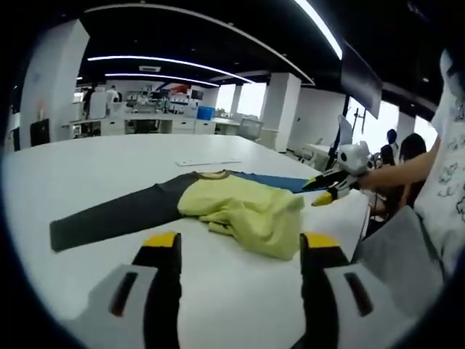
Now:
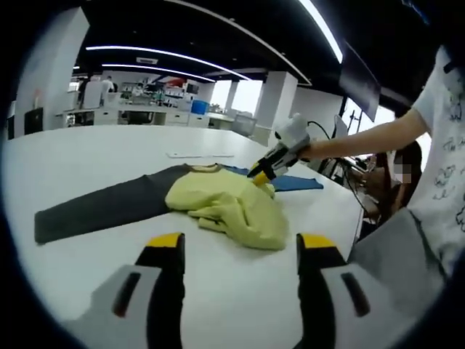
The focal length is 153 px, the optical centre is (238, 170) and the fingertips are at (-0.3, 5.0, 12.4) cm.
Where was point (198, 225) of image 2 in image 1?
[208, 229]
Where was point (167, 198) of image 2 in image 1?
[179, 205]
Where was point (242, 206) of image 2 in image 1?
[249, 211]
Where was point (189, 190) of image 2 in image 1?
[199, 197]
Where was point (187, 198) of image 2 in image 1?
[197, 205]
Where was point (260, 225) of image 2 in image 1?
[268, 229]
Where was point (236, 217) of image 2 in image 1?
[244, 221]
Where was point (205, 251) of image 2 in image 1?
[212, 255]
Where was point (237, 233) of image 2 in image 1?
[246, 237]
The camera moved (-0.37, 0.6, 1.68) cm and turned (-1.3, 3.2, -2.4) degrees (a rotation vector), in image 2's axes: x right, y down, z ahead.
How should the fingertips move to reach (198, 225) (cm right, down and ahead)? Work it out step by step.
In image 1: (208, 229)
Lens distortion: small
With the camera's turn undone = (208, 229) rotated by (1.3, -3.2, 2.4) degrees = (197, 224)
Shift in x = 197 - 198 = -1 px, too small to triangulate
Depth: about 26.1 cm
Right of the camera: about -7.4 cm
Down from the camera: about 10.1 cm
Offset = (right, down, depth) - fingertips = (-7.4, 10.1, 26.1) - (-0.3, 5.0, 12.4) = (-7.1, 5.1, 13.7) cm
If I closed now, would that point be between the fingertips? no
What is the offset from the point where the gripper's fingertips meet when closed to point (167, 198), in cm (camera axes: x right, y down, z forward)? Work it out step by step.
In image 1: (179, 205)
Lens distortion: small
With the camera's turn undone = (179, 205) rotated by (1.3, -3.2, 2.4) degrees = (168, 199)
Shift in x = 168 - 167 = 1 px, too small to triangulate
Depth: about 29.0 cm
Right of the camera: about -14.8 cm
Down from the camera: about 5.7 cm
Offset = (right, down, depth) - fingertips = (-14.8, 5.7, 29.0) - (-0.3, 5.0, 12.4) = (-14.5, 0.7, 16.6) cm
If I closed now, would that point be between the fingertips? no
